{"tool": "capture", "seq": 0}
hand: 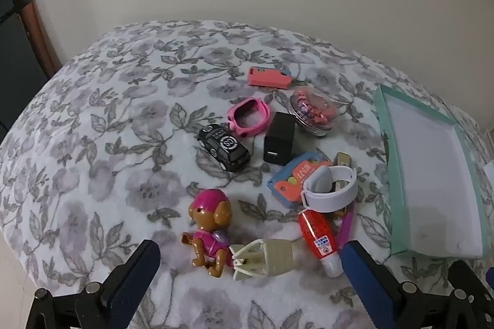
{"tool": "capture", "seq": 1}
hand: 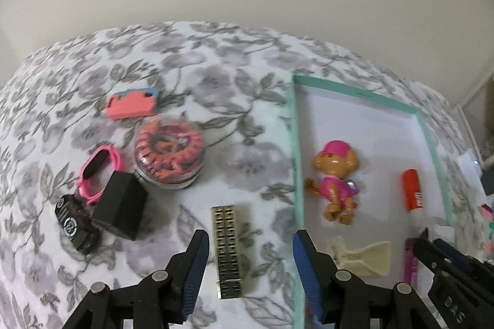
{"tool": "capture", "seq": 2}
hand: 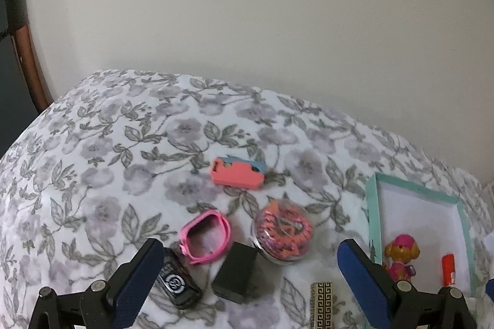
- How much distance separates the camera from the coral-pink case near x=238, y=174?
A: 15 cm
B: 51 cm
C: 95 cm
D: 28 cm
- D: 28 cm
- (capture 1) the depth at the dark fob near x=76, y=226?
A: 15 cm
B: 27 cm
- A: 15 cm
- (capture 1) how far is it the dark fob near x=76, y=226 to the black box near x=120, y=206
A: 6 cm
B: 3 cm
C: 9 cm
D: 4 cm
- A: 6 cm
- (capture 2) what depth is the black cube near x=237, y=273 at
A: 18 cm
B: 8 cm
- A: 18 cm
